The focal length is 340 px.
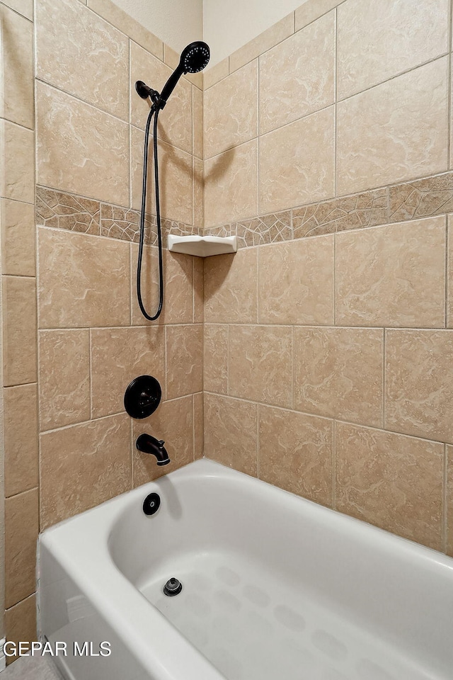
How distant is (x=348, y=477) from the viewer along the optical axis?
112 cm

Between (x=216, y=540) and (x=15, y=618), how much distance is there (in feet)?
2.28

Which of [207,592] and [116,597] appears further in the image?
[207,592]

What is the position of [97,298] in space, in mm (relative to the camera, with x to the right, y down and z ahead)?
(-440, -141, 1149)

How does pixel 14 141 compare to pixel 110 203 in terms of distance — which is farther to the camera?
pixel 110 203

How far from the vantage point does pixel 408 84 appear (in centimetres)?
96

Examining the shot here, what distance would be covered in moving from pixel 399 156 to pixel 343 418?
81 centimetres

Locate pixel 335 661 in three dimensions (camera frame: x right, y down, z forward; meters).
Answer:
(0.31, 0.90, 0.95)

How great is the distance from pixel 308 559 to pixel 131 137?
63.3 inches

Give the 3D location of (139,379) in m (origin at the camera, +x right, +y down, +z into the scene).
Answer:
(-0.33, 0.15, 1.28)

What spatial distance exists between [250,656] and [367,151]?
1539 millimetres

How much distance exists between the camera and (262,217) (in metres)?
1.31

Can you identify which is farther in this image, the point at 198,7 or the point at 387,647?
the point at 198,7

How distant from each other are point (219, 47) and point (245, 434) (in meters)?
1.67

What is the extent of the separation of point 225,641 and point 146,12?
219 cm

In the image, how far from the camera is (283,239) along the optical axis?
125 cm

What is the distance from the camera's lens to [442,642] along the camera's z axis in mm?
889

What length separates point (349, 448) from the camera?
1.11m

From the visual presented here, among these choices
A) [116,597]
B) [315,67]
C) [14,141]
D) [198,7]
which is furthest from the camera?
[198,7]

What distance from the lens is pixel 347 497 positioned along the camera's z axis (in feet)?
3.69

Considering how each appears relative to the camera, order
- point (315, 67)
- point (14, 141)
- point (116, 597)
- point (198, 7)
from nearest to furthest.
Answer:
1. point (116, 597)
2. point (14, 141)
3. point (315, 67)
4. point (198, 7)

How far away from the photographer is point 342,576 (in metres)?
1.07

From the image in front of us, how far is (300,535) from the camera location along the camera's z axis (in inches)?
45.9
